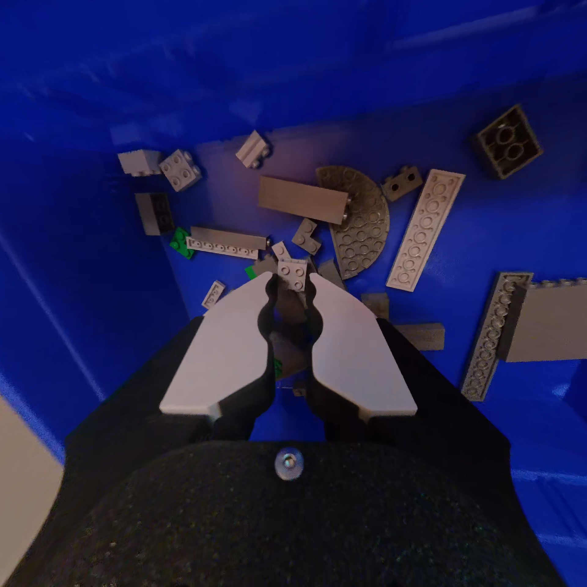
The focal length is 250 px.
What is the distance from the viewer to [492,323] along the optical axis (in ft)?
0.482

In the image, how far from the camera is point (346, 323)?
9.2 centimetres

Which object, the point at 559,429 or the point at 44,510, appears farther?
the point at 44,510

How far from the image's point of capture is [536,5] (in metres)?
0.061

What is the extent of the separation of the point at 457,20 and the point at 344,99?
44 millimetres

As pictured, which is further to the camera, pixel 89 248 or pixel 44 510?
pixel 44 510

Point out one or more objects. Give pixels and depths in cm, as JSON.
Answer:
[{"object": "dark half-round plate", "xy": [362, 222], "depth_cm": 13.6}, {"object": "large grey panel", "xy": [552, 320], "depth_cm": 13.4}, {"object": "long light grey plate", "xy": [425, 228], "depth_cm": 13.2}]

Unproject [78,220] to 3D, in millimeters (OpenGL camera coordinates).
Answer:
(-105, 35, -120)

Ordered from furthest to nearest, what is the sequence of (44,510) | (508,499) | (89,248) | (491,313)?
(44,510), (491,313), (89,248), (508,499)

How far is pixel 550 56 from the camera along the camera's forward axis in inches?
3.37

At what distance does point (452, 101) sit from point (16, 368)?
219 millimetres

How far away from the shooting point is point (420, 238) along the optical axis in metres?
0.135

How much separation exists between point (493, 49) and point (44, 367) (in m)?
0.207

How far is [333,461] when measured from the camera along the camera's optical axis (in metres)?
0.049

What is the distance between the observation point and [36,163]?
10.5cm

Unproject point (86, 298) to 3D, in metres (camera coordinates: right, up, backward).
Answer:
(-0.104, -0.002, -0.124)

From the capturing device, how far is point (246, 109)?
10.1 cm
